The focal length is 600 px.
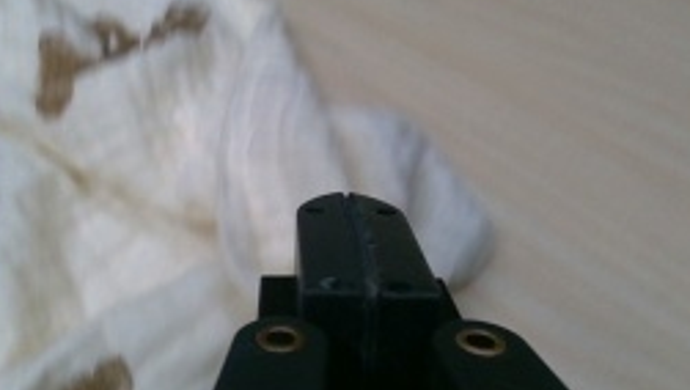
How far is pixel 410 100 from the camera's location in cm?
21.2

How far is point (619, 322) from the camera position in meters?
0.171

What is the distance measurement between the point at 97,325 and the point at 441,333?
0.111 meters

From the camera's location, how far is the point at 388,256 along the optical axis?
86 mm

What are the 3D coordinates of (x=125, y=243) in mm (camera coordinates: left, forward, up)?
(66, 174, -14)

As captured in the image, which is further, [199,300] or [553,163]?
[553,163]

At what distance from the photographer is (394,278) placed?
8.0 cm

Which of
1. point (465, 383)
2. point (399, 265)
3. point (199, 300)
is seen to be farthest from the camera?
point (199, 300)

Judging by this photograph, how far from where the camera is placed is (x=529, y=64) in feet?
0.738

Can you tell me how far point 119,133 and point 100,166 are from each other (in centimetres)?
1.4

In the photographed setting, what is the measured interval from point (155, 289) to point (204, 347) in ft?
0.072

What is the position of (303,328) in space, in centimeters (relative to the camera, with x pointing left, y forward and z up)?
(0.5, 7.3, -1.6)

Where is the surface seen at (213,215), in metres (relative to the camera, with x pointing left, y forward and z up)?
(0.041, 0.180, -0.006)

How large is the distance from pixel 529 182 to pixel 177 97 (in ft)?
0.398

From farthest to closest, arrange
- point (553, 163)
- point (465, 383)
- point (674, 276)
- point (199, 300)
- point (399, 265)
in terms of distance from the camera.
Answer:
1. point (553, 163)
2. point (674, 276)
3. point (199, 300)
4. point (399, 265)
5. point (465, 383)

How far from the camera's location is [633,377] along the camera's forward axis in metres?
0.163

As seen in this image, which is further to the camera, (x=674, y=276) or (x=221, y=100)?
(x=221, y=100)

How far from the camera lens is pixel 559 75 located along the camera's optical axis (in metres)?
0.223

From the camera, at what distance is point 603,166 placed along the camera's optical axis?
0.201 meters

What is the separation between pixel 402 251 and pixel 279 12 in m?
0.163

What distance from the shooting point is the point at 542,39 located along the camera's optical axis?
23.3 centimetres

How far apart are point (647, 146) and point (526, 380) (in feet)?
0.548

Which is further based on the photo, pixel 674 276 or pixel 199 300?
pixel 674 276
